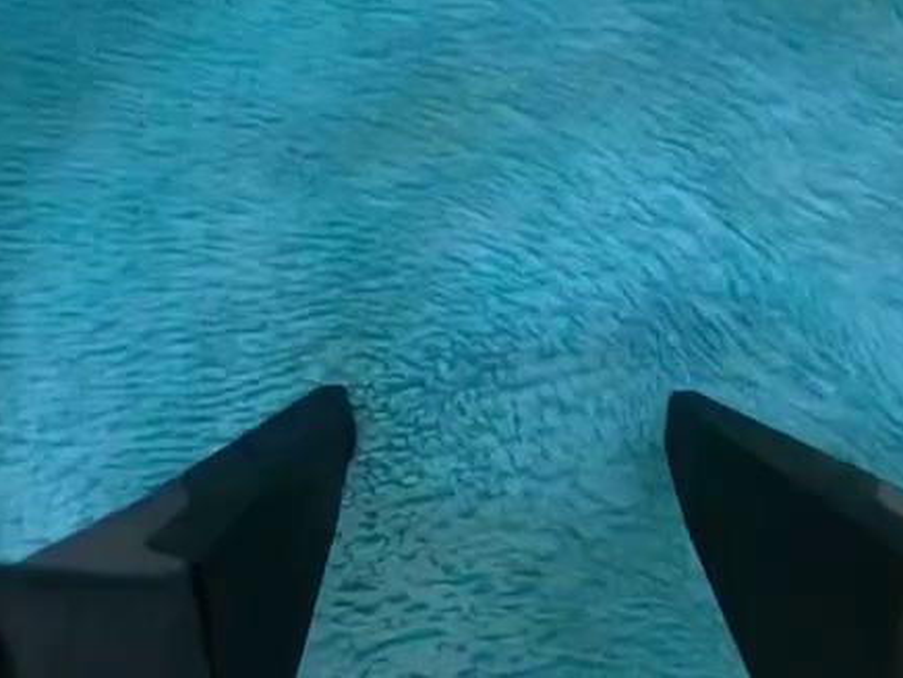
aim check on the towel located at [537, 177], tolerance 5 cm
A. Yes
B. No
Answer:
A
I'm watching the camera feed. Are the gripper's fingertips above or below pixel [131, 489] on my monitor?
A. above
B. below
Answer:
A
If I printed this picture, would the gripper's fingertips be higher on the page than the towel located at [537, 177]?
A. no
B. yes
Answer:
A
